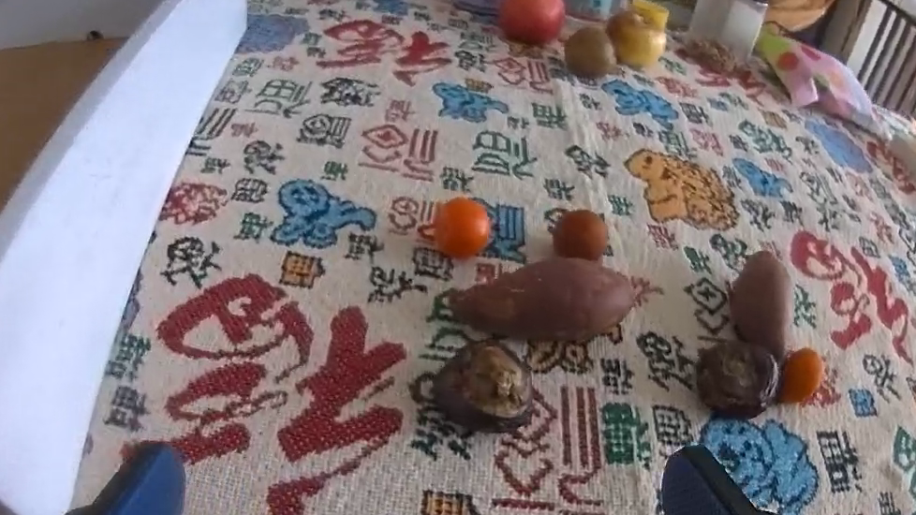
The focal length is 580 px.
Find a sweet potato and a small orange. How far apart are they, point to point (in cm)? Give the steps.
Sweet potato: at (554, 299), depth ~ 26.2 cm
Small orange: at (461, 227), depth ~ 30.0 cm
Gap in the image plane ~ 5.5 cm
Depth gap = 30.0 - 26.2 = 3.8 cm
Straight-line distance = sqrt(gap in the image plane**2 + depth gap**2) = sqrt(5.5**2 + 3.8**2) = 6.7 cm
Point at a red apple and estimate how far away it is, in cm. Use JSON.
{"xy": [533, 11], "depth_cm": 51.5}
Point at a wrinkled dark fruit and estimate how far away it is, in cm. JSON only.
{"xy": [736, 375], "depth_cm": 25.3}
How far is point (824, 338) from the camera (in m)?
0.308
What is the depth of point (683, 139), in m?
0.450
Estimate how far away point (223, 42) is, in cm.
42.6
